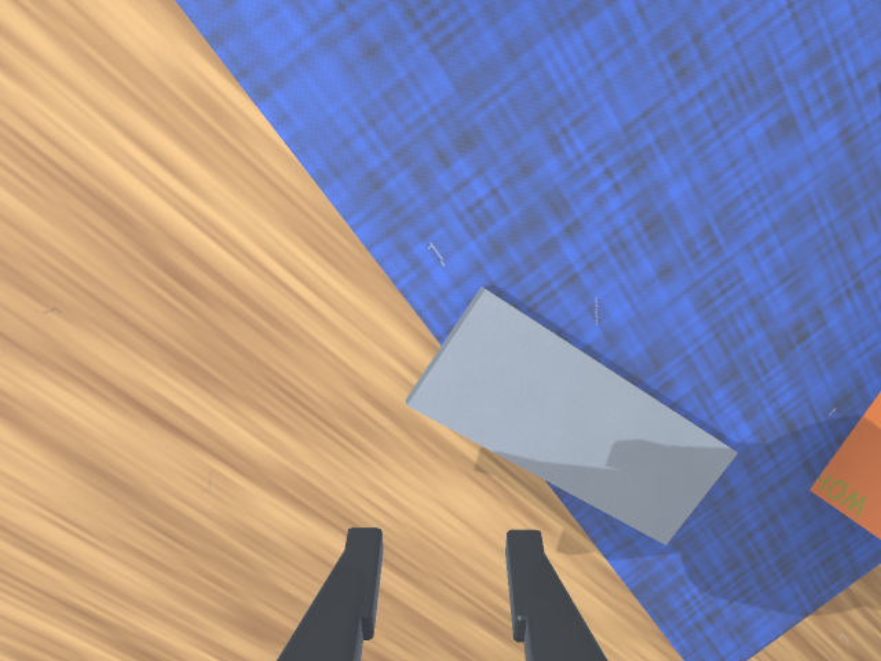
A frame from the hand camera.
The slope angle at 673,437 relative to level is 0 deg.
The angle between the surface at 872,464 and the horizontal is 90 deg.
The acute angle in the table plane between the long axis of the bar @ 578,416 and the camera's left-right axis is 34 deg.
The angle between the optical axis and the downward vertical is 20 deg.
